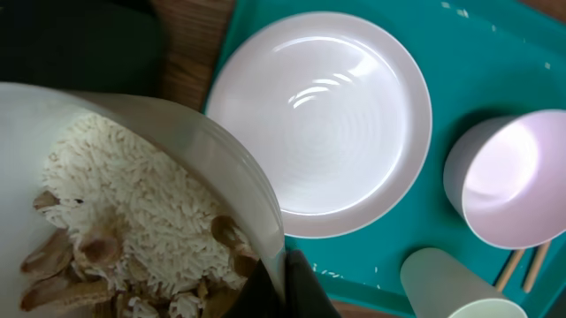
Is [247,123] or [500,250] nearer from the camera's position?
[247,123]

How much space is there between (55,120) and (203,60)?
0.495 feet

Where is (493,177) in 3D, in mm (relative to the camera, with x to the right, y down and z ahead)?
(201, 17, 274)

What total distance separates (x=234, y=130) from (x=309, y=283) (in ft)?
0.59

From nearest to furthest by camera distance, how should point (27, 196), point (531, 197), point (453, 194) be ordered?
1. point (27, 196)
2. point (453, 194)
3. point (531, 197)

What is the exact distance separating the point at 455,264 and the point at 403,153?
0.12 meters

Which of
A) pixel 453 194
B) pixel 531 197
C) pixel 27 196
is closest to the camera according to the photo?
pixel 27 196

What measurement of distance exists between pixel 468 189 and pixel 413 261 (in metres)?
0.09

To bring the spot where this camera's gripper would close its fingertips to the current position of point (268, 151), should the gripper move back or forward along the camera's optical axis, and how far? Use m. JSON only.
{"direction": "forward", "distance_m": 0.149}

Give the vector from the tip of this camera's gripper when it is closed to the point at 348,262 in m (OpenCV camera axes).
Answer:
(0.067, 0.072, 0.200)

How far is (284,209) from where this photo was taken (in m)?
0.26

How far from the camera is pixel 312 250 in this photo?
0.29 m

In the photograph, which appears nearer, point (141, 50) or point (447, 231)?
point (141, 50)

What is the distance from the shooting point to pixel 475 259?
0.30 m

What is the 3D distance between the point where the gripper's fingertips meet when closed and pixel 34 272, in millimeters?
92

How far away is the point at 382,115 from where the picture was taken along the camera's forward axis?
244 mm

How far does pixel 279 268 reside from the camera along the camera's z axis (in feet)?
0.25

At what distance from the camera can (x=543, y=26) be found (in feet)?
0.75

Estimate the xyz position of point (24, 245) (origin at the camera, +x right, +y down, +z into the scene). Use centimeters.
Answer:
(-9.6, 3.2, 10.6)

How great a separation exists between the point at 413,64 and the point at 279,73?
0.338ft

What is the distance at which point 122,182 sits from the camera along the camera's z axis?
0.360 ft

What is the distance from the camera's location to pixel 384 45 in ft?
0.72

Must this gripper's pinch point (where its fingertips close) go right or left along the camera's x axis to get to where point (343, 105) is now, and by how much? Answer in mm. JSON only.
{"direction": "right", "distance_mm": 51}

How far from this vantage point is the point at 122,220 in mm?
111

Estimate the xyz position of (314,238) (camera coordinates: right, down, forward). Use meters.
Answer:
(0.027, 0.070, 0.258)

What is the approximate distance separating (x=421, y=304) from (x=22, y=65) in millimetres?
381

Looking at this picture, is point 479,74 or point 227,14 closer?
point 227,14
